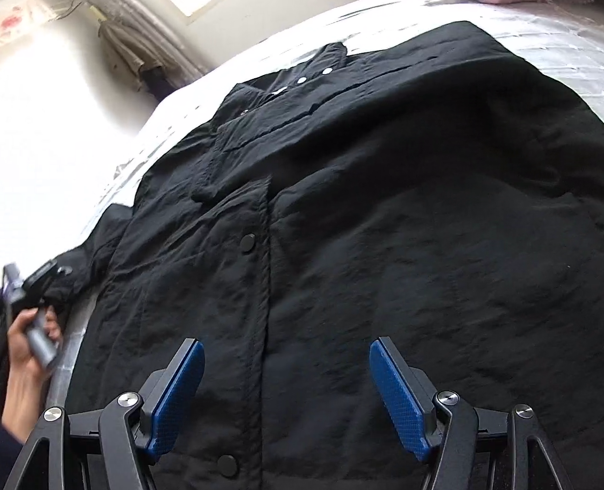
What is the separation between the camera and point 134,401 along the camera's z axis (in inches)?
2.65

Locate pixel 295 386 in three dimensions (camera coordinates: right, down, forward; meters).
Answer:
(-0.003, 0.078, 0.146)

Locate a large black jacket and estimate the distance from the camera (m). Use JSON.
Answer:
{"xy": [379, 219], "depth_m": 0.183}

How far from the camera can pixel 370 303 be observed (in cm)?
15.4

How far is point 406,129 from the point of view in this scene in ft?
0.65

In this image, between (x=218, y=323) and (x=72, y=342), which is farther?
(x=72, y=342)

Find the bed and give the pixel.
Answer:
(588, 48)

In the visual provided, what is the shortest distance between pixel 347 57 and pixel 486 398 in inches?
17.60

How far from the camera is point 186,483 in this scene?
0.13 m

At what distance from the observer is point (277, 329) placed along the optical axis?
17.2 centimetres

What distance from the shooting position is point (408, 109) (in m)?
0.20

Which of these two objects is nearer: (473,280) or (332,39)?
(473,280)

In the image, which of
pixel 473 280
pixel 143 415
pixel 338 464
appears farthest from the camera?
pixel 473 280

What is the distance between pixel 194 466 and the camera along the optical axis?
0.451 feet

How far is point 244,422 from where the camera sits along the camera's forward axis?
143 millimetres

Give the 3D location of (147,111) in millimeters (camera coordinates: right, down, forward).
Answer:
(-1197, -1083, 1870)

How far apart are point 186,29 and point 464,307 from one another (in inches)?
102.56

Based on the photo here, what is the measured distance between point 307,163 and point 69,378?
0.48m

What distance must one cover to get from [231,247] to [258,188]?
59 millimetres
